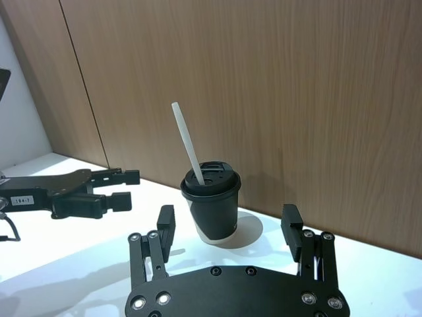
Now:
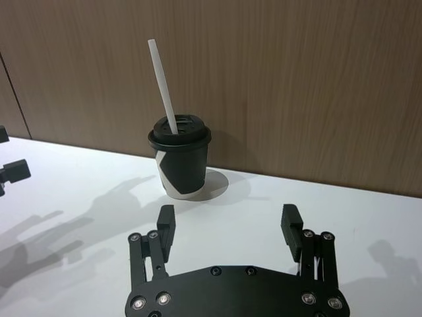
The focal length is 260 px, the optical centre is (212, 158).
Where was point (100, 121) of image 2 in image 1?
[156, 158]
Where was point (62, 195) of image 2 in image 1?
[116, 225]
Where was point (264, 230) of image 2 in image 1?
hidden
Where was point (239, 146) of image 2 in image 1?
[277, 193]
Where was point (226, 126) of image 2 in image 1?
[263, 172]
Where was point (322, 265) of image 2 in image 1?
on the gripper
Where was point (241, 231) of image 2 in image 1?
hidden
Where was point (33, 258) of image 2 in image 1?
[80, 284]
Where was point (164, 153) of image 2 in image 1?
[191, 202]
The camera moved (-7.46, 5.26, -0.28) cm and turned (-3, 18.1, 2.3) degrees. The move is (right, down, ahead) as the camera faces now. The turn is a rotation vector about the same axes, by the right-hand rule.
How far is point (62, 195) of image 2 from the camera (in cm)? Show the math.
In image 1: (116, 225)
Lens distortion: small
Corrected for the turn = (116, 225) rotated by (3, -18.1, -2.3) degrees = (12, 228)
Disparity in x = 12 − 62 = -50 px
Pixels from centre = 12 − 212 = -200 px
Depth = (focal length × move right − pixels from centre × move ahead) / disparity = (260 × (-7.46) − (-200) × (-0.28)) / (-50) = (-1939.6 − 56) / (-50) = -1995.6 / (-50) = 39.9 cm
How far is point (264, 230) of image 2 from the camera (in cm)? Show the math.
In image 1: hidden, so can't triangulate
Depth by eye ≈ 33.3 cm
